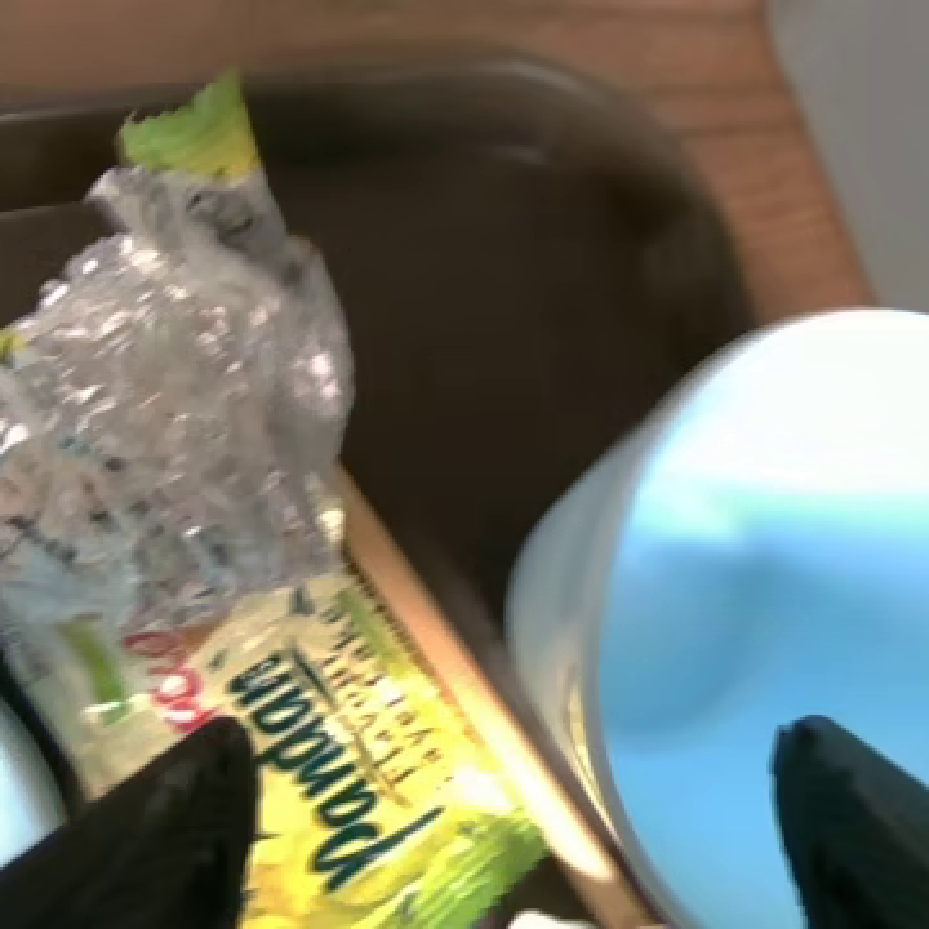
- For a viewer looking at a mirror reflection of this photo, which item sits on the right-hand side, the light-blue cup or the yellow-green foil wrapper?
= the yellow-green foil wrapper
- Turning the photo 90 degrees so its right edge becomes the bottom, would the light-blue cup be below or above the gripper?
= below
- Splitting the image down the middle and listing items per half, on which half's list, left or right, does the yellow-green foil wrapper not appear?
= right
